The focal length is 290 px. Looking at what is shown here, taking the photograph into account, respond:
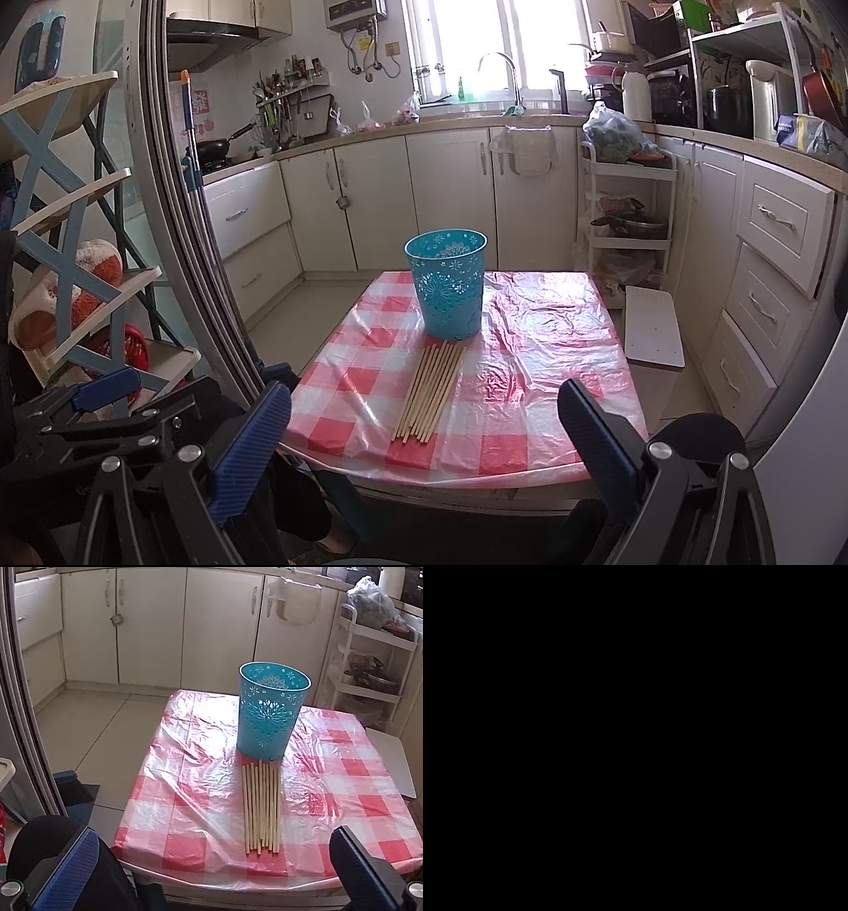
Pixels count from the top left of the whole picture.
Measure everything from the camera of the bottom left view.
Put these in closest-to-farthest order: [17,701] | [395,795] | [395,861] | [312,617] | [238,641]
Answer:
1. [395,861]
2. [17,701]
3. [395,795]
4. [312,617]
5. [238,641]

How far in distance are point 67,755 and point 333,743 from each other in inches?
41.15

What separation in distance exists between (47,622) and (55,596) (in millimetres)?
149

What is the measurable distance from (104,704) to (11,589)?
47.41 inches

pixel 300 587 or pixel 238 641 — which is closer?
pixel 300 587

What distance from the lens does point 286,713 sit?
474mm

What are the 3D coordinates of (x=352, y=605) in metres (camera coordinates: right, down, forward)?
(0.601, -0.577, 1.030)

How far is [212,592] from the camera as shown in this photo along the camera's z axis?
4.082 feet

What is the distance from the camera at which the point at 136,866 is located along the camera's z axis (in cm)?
33.6

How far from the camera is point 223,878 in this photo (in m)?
0.333

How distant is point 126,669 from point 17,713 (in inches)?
45.70

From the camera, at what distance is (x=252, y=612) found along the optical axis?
1.276 m

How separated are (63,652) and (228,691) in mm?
999

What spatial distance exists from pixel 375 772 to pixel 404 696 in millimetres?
875

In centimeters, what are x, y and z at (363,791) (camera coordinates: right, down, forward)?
(28.8, 9.7, 48.0)

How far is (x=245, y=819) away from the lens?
1.351 feet

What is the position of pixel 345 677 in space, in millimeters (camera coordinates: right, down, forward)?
(594, -279, 1155)

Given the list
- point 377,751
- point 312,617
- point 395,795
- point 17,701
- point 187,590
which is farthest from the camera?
point 187,590

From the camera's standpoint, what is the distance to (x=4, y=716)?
392 mm

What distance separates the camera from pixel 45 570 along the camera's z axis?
1087 millimetres

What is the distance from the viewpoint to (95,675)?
155.2cm

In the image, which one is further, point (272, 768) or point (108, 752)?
point (108, 752)

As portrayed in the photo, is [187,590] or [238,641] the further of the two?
[238,641]
